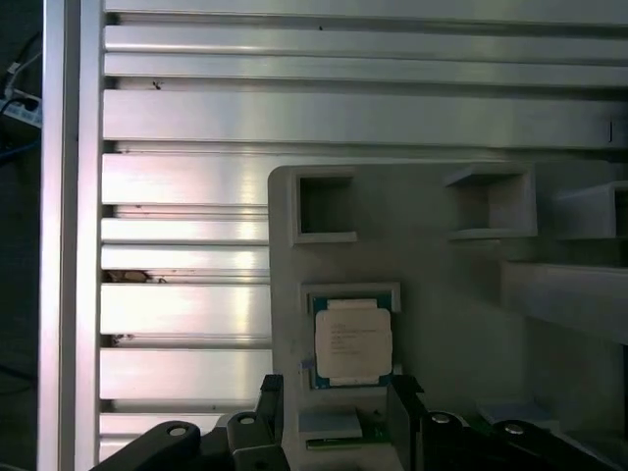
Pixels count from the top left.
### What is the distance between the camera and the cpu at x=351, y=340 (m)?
That's 0.219 m.

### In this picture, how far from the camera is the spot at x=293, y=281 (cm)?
The depth is 23.2 cm.

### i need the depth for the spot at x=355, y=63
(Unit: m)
Around 0.242 m.

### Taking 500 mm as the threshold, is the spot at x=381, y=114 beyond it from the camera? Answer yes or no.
no

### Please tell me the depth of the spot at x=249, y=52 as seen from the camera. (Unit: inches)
Looks like 9.5 in.

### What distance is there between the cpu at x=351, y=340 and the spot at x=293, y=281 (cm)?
Around 4.8 cm.

